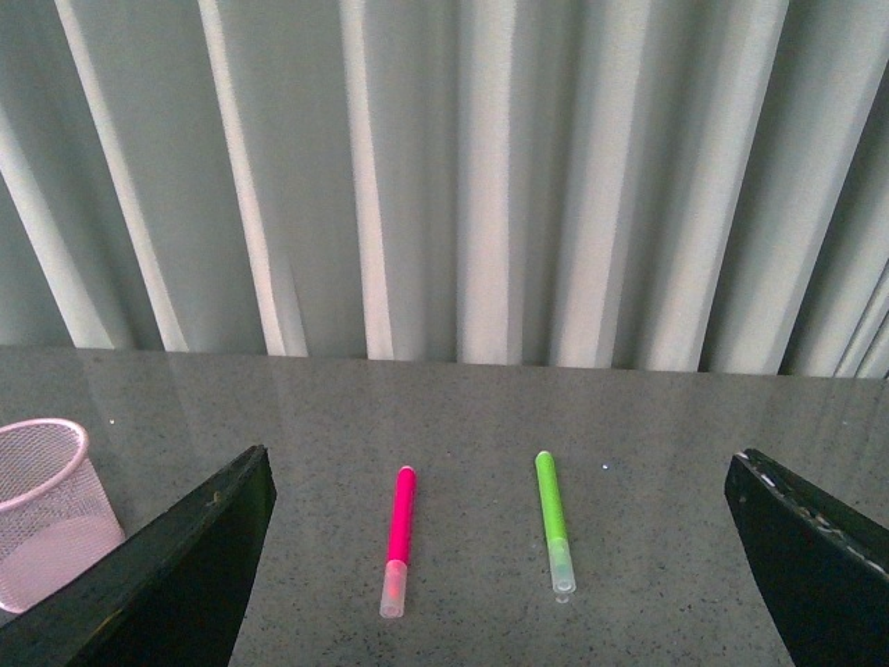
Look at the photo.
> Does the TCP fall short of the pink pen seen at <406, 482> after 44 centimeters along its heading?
nope
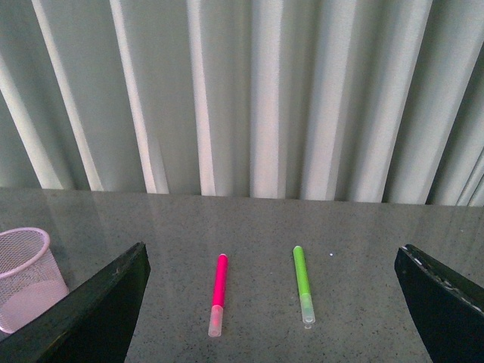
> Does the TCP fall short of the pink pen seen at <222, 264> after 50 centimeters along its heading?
nope
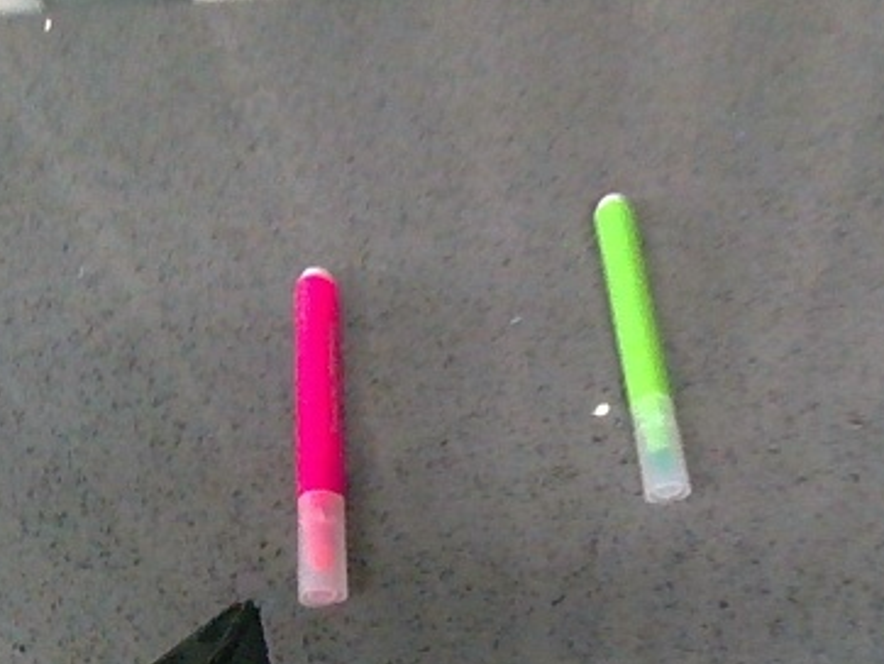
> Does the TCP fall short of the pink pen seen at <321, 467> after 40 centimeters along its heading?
nope
